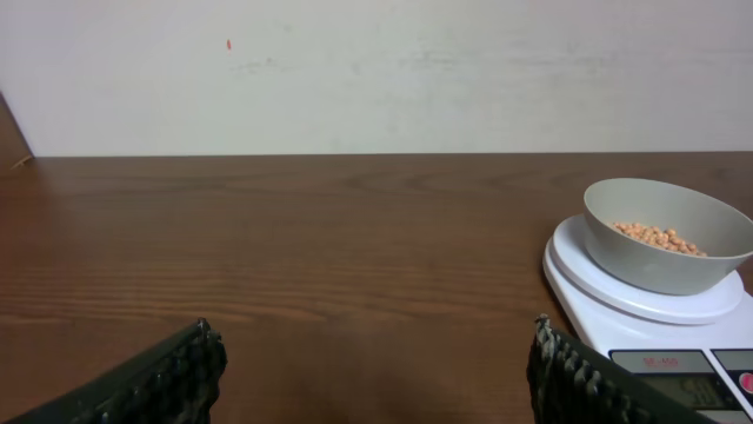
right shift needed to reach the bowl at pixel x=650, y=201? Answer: yep
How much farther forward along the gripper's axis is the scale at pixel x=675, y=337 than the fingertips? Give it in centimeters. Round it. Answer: 13
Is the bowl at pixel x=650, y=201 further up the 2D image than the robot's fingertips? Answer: yep
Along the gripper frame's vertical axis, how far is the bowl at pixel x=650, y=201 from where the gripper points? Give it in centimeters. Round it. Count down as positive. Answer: 7
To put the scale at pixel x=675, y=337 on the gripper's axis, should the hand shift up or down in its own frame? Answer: down
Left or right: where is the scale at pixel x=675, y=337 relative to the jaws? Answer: right
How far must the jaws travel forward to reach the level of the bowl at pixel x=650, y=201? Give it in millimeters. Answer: 246
